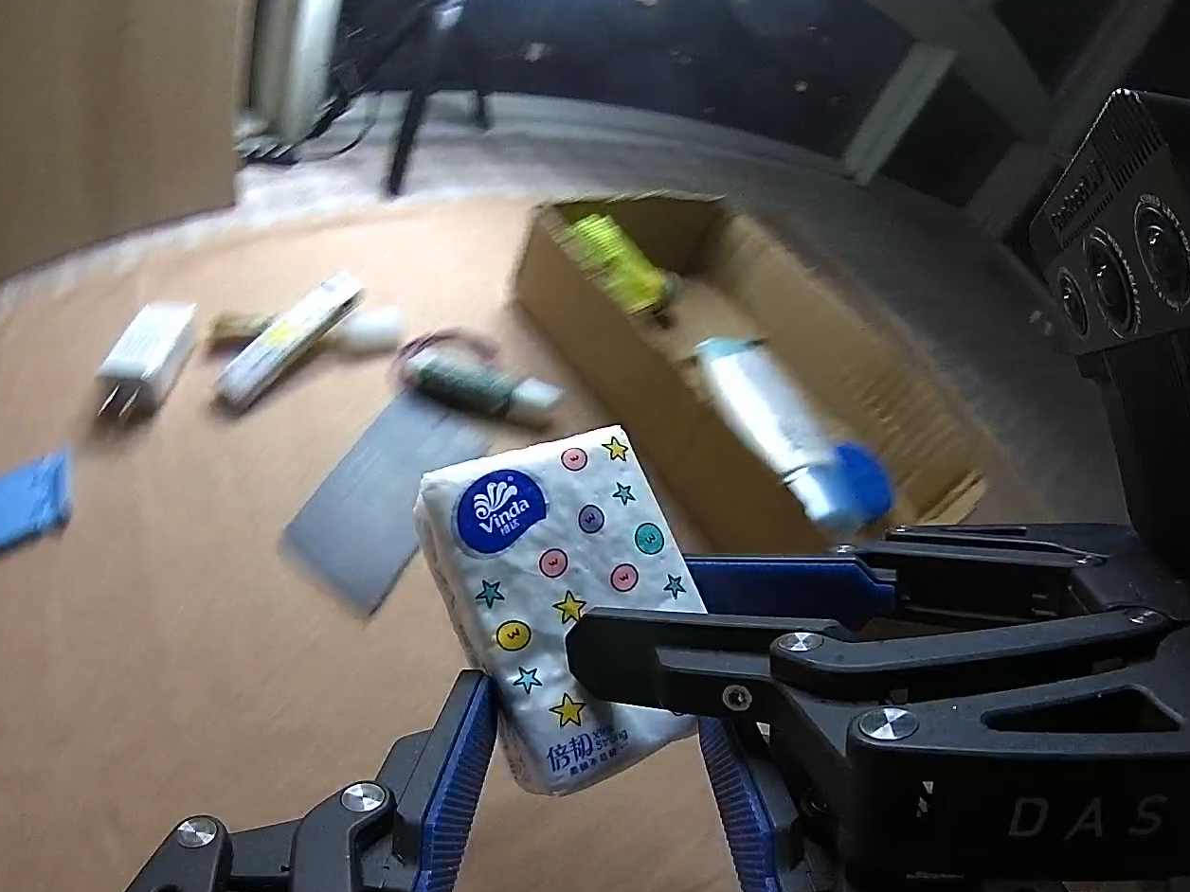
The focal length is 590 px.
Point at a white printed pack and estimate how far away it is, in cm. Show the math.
Position in the image: (544, 533)
Edges: (464, 647), (683, 558)
Span in the image = √((683 - 464)² + (647 - 558)²) = 236 px
Physical span ≈ 4.6 cm
Depth = focal length × physical span / span in the image = 590 × 4.6 / 236 = 11.5 cm
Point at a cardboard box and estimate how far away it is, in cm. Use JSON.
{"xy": [744, 281], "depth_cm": 37.3}
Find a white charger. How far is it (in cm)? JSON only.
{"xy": [149, 354], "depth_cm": 20.4}
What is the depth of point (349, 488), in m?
0.229
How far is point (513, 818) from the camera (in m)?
0.187
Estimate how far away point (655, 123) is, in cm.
59.2
